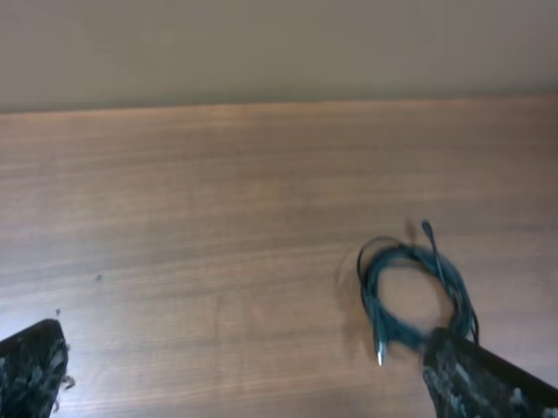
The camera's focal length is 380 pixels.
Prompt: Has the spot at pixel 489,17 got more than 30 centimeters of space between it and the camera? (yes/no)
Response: yes

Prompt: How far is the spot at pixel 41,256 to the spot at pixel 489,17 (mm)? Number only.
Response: 626

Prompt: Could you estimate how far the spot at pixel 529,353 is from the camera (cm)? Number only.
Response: 40.7

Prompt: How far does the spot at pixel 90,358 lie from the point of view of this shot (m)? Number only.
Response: 0.352

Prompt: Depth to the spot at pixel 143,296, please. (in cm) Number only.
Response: 38.9

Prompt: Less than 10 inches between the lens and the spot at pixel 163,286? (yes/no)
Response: no

